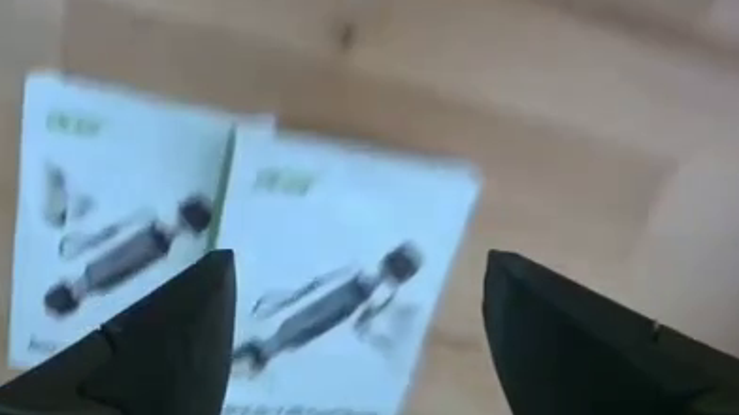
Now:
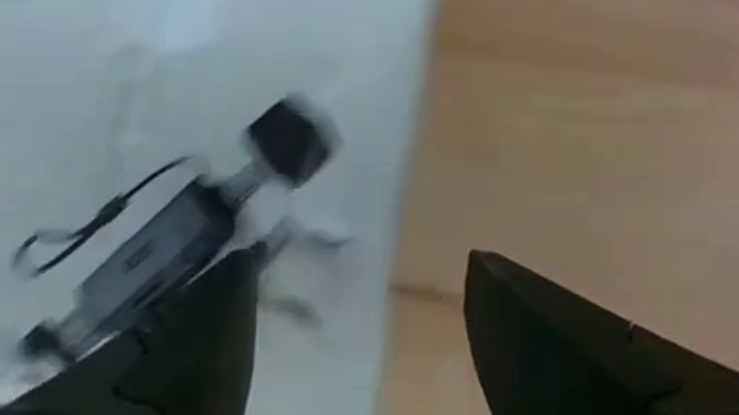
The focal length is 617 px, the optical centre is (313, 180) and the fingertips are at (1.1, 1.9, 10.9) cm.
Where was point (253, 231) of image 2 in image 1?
[372, 303]
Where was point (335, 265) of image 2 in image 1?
[406, 321]
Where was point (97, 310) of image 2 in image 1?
[283, 336]
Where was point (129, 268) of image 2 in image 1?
[307, 317]
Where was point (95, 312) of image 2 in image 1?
[282, 337]
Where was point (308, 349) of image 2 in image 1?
[381, 360]
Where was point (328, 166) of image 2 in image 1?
[416, 276]
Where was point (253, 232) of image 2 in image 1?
[372, 304]
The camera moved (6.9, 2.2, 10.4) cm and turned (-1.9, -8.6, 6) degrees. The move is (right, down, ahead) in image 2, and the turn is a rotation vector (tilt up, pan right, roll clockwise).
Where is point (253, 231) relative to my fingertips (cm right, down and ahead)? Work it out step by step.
Same point in image 1: (372, 303)
Lens distortion: small
Corrected for the turn = (372, 303) rotated by (1.9, 8.6, -6) degrees = (479, 273)
Shift in x = 479 − 253 = 226 px
Pixels from centre = 479 − 313 = 166 px
Depth = (focal length × move right − pixels from centre × move ahead) ÷ shift = (617 × 6.9 − 166 × 10.4) ÷ 226 = (4257.3 − 1726.4) ÷ 226 = 2530.9 ÷ 226 = 11.2 cm
Right of the camera = (x − centre x) × depth ÷ focal length = (253 − 313) × 11.2 ÷ 617 = -1.1 cm
Down from the camera = (y − centre y) × depth ÷ focal length = (231 − 180) × 11.2 ÷ 617 = 0.9 cm
Offset = (right, down, depth) − fingertips = (-1.1, 0.9, 11.2) − (1.1, 1.9, 10.9) = (-2.2, -1.0, 0.3) cm
Would the fingertips close on that exact spot? maybe
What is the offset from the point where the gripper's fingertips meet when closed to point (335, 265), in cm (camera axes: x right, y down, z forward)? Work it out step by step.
Same point in image 1: (406, 321)
Lens distortion: small
Corrected for the turn = (406, 321) rotated by (1.9, 8.6, -6) degrees = (516, 289)
Shift in x = 516 − 335 = 181 px
Pixels from centre = 516 − 313 = 203 px
Depth = (focal length × move right − pixels from centre × move ahead) ÷ shift = (617 × 6.9 − 203 × 10.4) ÷ 181 = (4257.3 − 2111.2) ÷ 181 = 2146.1 ÷ 181 = 11.9 cm
Right of the camera = (x − centre x) × depth ÷ focal length = (335 − 313) × 11.9 ÷ 617 = 0.4 cm
Down from the camera = (y − centre y) × depth ÷ focal length = (265 − 180) × 11.9 ÷ 617 = 1.6 cm
Offset = (right, down, depth) − fingertips = (0.4, 1.6, 11.9) − (1.1, 1.9, 10.9) = (-0.7, -0.3, 1.0) cm
Would the fingertips close on that exact spot? maybe
